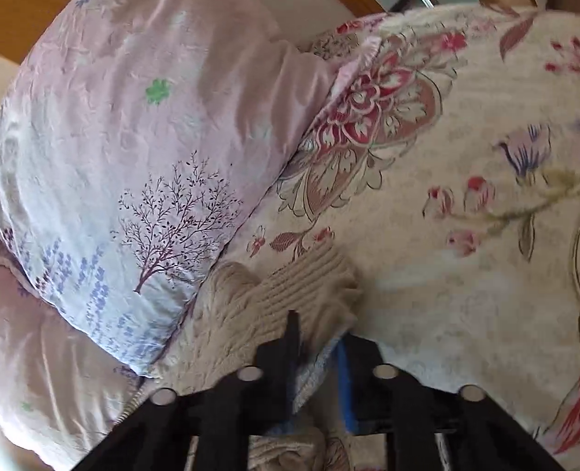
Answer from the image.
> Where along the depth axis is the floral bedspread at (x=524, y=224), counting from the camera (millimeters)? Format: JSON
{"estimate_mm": 85}
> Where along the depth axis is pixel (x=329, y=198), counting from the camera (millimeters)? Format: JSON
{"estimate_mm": 190}
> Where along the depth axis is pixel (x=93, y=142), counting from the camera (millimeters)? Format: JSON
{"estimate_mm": 197}
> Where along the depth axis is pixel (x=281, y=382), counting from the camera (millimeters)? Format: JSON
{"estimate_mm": 76}
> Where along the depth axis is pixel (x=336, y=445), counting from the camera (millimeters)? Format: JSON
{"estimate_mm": 107}
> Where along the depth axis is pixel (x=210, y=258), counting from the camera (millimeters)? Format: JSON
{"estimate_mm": 260}
